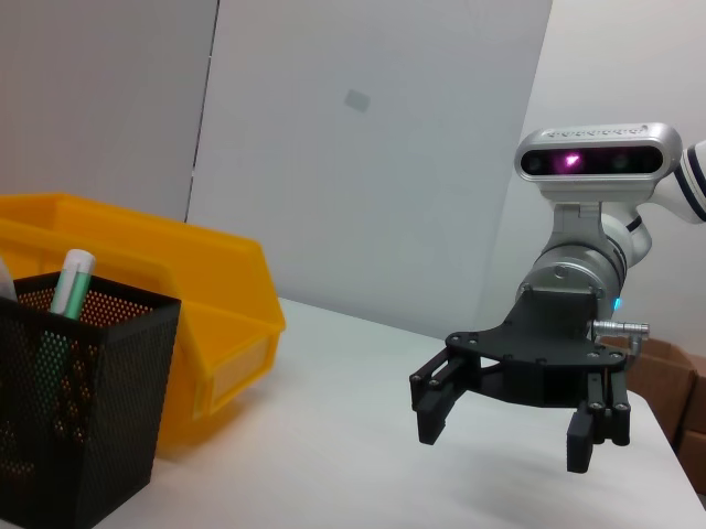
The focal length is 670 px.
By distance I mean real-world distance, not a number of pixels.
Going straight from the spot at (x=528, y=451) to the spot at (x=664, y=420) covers 219.9 cm.
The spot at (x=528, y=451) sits 54.4 cm from the camera.
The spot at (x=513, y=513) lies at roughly 44.0 cm from the camera.
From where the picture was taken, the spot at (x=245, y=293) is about 53.4 cm away.
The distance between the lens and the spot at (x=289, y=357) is 65.4 cm.
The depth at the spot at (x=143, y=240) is 54.8 cm.
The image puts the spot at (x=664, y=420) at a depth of 245.7 cm.
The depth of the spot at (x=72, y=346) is 30.5 cm.
